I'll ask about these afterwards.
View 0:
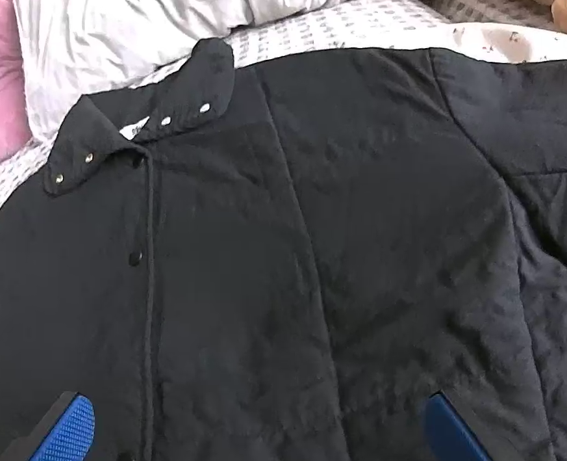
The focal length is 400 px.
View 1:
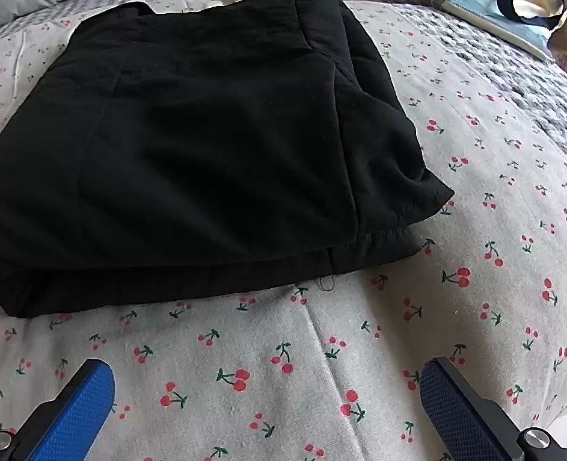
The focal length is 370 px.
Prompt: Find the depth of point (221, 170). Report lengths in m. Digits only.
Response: 0.167

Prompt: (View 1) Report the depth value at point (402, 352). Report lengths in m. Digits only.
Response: 0.194

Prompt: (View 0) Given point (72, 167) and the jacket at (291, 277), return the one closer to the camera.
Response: jacket at (291, 277)

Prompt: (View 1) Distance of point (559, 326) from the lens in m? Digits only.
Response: 0.177

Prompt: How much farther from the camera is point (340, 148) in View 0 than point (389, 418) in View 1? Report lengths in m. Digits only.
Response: 0.093

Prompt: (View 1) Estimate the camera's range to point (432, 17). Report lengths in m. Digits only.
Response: 0.476

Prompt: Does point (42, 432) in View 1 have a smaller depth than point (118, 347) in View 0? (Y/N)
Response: Y

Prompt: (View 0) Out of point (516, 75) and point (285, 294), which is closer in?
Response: point (285, 294)

